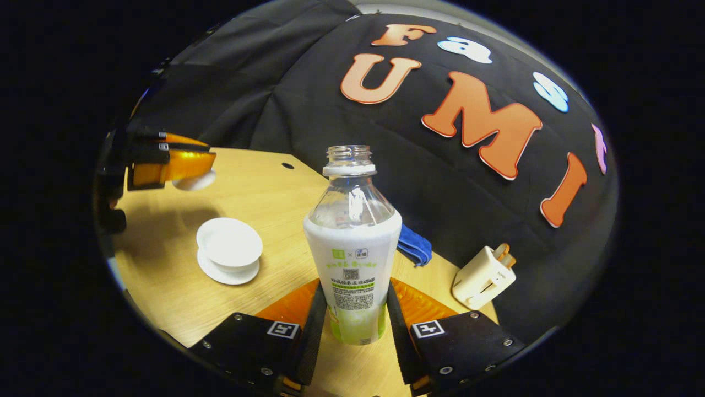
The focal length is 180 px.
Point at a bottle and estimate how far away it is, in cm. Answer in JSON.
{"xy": [353, 221], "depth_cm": 8.1}
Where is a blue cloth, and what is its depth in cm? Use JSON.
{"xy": [415, 246], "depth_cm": 44.1}
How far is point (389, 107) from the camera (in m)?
0.473
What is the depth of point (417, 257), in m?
0.415
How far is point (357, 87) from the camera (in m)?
0.500
